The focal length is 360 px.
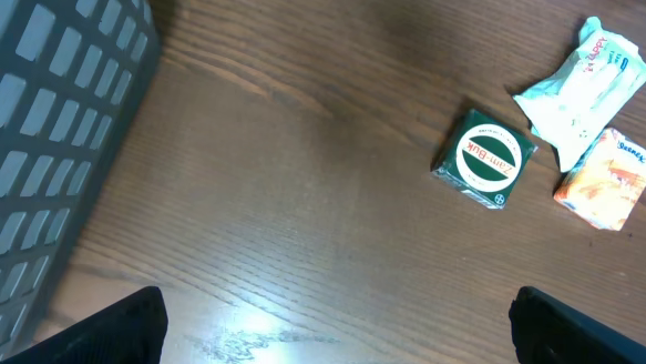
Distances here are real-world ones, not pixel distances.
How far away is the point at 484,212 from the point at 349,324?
0.154 meters

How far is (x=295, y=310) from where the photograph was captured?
0.307 m

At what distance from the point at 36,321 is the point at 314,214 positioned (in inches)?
9.51

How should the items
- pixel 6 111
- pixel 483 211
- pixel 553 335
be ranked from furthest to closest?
pixel 483 211, pixel 6 111, pixel 553 335

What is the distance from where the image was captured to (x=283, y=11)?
0.326 metres

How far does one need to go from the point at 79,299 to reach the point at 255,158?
18.8 centimetres

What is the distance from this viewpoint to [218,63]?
321 millimetres

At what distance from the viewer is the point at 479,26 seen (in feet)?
1.074

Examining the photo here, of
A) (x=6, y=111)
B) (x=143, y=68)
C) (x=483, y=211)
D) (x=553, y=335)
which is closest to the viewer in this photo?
(x=553, y=335)

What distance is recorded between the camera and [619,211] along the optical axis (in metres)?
0.288

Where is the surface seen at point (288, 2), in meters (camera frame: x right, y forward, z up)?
(-0.031, 0.327, 0.163)

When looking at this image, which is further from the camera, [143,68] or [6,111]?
[143,68]

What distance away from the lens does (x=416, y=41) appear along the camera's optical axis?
1.068 ft

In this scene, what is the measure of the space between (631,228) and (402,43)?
0.267 meters

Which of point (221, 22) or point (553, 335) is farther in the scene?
point (221, 22)

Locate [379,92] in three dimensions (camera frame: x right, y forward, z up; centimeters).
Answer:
(5.1, 32.1, 8.0)

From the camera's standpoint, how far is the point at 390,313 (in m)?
0.308

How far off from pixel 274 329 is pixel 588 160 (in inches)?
11.86

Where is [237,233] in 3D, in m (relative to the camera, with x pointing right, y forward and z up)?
(-0.073, 0.311, -0.044)

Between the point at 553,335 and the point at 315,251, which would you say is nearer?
the point at 553,335

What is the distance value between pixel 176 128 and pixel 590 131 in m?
0.356

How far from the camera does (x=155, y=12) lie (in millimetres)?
324

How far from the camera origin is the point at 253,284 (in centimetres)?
30.8
